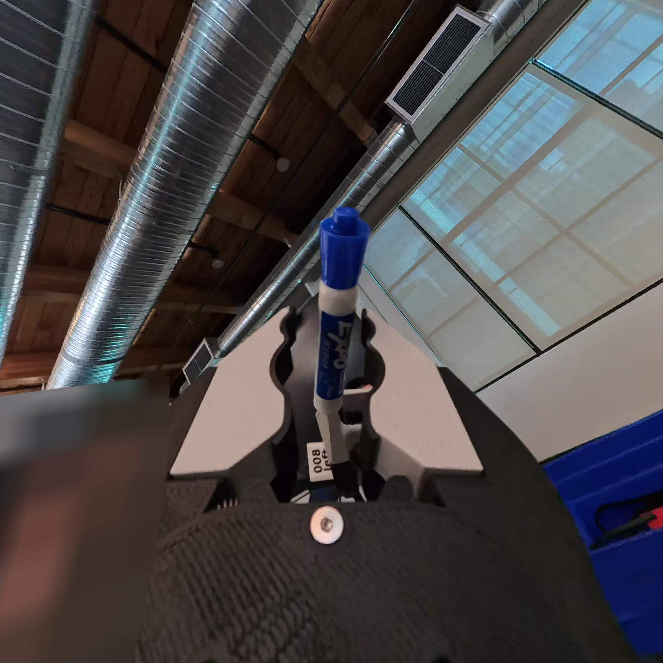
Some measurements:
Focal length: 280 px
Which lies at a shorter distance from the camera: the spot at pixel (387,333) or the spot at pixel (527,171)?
the spot at pixel (387,333)
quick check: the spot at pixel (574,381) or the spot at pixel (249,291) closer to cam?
the spot at pixel (574,381)
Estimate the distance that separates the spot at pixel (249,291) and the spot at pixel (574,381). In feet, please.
11.9 ft
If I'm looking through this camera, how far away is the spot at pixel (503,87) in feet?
8.1 ft
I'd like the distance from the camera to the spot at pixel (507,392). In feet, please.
8.0 ft
